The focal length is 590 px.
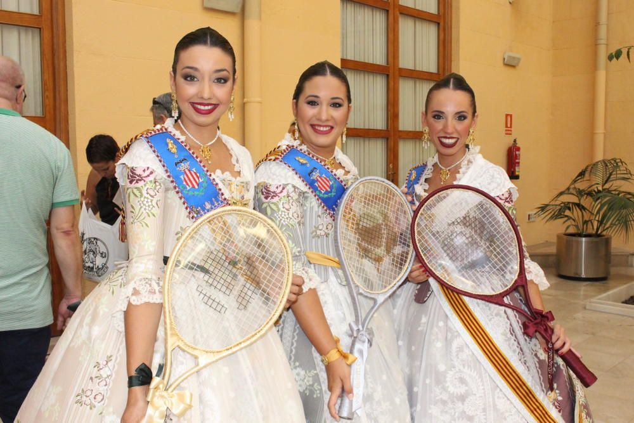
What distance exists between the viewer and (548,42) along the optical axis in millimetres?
8211

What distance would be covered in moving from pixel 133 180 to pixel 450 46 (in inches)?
244

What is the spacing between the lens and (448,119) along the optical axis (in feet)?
7.05

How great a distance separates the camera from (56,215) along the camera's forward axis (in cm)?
225

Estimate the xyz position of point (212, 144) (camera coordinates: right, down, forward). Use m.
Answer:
(-0.29, -0.19, 1.63)

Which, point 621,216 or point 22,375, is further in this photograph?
point 621,216

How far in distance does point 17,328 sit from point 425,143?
5.61 feet

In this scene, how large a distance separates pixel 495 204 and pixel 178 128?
1.04 metres

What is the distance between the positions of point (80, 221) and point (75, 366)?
1748mm

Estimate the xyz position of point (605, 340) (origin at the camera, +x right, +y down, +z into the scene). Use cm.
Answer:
(219, 98, 444)

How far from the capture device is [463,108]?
7.07ft

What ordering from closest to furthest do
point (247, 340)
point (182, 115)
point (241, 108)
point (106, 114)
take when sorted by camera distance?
1. point (247, 340)
2. point (182, 115)
3. point (106, 114)
4. point (241, 108)

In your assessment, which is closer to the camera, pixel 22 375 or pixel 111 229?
pixel 22 375

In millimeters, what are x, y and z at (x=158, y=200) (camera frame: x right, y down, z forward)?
(-374, -27, 1384)

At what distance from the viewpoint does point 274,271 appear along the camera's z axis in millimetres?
1410

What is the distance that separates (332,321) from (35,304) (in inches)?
47.1

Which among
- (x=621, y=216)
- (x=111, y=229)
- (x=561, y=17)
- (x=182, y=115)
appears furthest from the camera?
(x=561, y=17)

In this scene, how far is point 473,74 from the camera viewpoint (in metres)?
7.03

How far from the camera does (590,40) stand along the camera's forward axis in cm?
794

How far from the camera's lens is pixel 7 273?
212 cm

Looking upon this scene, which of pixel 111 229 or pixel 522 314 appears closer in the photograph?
pixel 522 314

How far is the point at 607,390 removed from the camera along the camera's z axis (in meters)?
3.53

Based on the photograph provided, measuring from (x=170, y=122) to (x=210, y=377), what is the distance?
2.32ft
